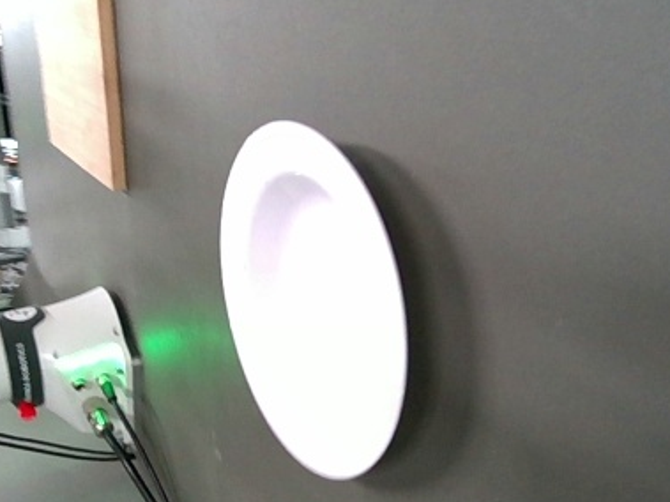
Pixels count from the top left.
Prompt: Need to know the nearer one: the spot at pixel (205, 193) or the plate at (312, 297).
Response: The plate at (312, 297), it seems.

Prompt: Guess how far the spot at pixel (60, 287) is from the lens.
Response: The spot at pixel (60, 287) sits about 48.7 inches away.

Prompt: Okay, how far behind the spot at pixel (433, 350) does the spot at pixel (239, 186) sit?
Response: 4.0 inches behind.

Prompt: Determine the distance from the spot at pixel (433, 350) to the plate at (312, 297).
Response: About 4.5 inches apart.

